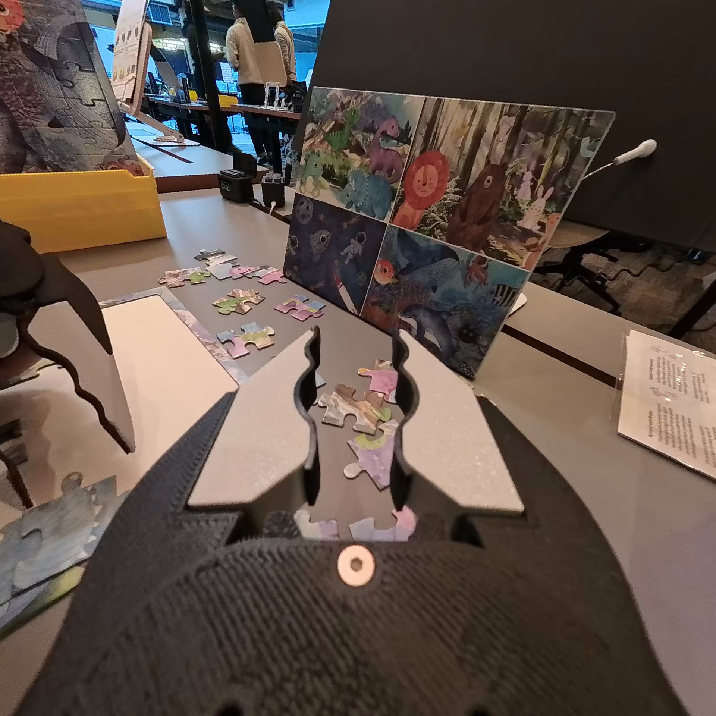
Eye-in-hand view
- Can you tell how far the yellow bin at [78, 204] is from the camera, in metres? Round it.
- 0.42 m
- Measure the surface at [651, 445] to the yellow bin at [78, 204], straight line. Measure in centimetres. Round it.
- 72 cm
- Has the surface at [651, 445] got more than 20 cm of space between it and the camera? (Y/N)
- Y
